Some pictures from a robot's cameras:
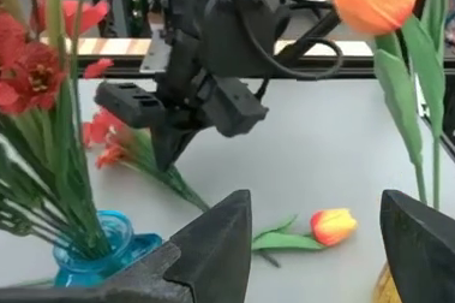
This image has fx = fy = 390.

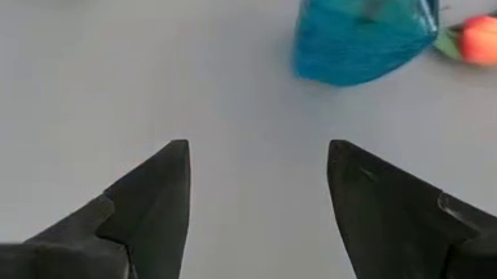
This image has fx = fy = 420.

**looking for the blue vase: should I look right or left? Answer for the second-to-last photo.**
left

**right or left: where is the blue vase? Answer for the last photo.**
right

